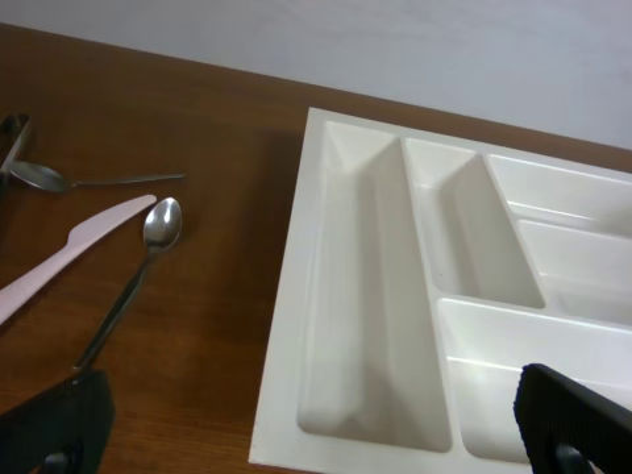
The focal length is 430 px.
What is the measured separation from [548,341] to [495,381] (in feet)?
0.138

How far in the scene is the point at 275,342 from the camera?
0.209m

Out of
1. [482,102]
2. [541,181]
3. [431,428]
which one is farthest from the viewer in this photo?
[482,102]

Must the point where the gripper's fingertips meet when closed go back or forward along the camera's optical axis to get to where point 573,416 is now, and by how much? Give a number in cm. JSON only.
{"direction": "back", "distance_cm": 2.0}

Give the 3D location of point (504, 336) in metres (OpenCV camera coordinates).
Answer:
(0.120, 0.063, 0.270)

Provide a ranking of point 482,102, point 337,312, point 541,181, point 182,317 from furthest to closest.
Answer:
point 482,102
point 541,181
point 337,312
point 182,317

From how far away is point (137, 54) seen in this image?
55.7cm

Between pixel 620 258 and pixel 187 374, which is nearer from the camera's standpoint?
pixel 187 374

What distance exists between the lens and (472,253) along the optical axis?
362mm

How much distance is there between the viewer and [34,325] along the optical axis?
247mm

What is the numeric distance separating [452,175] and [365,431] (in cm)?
27.5

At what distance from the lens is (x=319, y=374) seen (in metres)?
0.259

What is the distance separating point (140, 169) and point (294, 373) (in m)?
0.261

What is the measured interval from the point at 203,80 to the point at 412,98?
287mm

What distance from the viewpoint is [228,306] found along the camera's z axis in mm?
285

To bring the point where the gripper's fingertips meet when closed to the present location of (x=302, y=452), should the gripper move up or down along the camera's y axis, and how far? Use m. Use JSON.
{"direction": "down", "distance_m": 0.055}

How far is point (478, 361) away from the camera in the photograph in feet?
0.934

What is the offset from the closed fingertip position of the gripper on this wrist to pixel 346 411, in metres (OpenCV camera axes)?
(0.018, 0.066, 0.149)

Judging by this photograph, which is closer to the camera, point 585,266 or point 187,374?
point 187,374

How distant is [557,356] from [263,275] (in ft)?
0.674

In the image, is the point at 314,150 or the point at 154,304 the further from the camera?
the point at 314,150

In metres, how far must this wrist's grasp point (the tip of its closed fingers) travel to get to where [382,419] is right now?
0.169

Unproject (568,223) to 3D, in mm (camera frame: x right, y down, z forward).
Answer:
(261, -14, 439)

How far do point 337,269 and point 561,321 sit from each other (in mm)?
154

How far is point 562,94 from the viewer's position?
1.930ft

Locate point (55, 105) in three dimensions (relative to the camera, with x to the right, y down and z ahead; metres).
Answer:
(-0.262, -0.132, 0.427)

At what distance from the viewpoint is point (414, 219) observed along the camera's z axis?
0.313 metres
